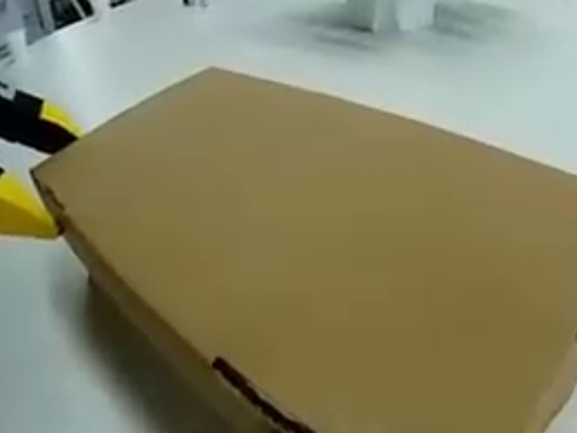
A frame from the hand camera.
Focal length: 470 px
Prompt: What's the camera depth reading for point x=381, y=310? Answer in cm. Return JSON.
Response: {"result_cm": 13.1}

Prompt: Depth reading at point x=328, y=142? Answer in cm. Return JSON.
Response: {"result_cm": 21.3}

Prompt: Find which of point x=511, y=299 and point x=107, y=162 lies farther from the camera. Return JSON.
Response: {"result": "point x=107, y=162"}

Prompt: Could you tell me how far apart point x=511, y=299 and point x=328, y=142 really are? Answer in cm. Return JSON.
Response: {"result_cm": 11.7}

